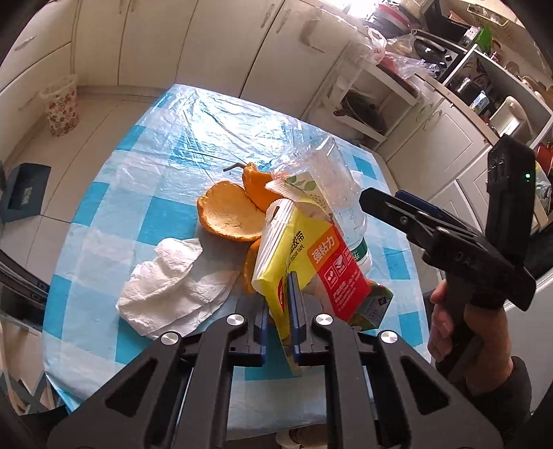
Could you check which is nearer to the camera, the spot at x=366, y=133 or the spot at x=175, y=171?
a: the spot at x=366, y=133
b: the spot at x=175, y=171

b

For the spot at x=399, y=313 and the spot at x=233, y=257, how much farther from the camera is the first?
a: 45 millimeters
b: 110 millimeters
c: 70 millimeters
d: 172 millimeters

a

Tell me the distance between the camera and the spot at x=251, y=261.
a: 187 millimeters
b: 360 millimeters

a

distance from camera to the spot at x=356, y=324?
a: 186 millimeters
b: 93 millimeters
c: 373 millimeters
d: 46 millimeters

a

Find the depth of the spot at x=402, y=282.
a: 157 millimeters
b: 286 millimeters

b

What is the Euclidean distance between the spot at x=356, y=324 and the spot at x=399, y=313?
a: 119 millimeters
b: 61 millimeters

a

